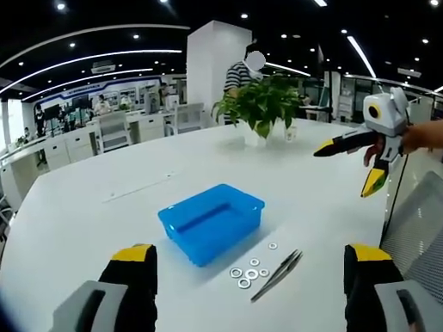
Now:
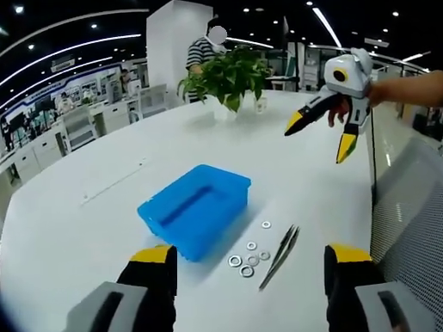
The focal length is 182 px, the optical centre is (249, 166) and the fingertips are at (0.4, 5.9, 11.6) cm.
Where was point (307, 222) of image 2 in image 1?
[311, 248]
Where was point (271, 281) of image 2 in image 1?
[265, 295]
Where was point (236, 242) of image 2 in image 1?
[240, 257]
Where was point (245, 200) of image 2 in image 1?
[258, 221]
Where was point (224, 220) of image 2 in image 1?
[235, 236]
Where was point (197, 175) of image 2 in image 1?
[217, 193]
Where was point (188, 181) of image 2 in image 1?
[209, 197]
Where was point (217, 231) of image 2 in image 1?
[226, 245]
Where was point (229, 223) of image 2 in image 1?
[239, 239]
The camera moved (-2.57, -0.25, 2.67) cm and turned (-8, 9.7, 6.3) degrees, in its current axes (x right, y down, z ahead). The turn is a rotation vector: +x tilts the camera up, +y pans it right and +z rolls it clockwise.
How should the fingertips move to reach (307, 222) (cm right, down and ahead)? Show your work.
Match in image 1: (311, 248)
Lens distortion: too large to triangulate
Depth by eye ≈ 29.1 cm
Right of the camera ≈ 9.9 cm
Down from the camera ≈ 9.6 cm
From the fingertips = (right, down, depth) - fingertips = (9.9, 9.6, 29.1) - (0.4, 5.9, 11.6) = (9.5, 3.7, 17.5) cm
Between the fingers? no
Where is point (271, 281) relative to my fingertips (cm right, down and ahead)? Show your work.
Match in image 1: (265, 295)
Lens distortion: too large to triangulate
Depth by eye ≈ 20.2 cm
Right of the camera ≈ 2.9 cm
Down from the camera ≈ 15.0 cm
From the fingertips = (right, down, depth) - fingertips = (2.9, 15.0, 20.2) - (0.4, 5.9, 11.6) = (2.5, 9.1, 8.6) cm
Between the fingers? no
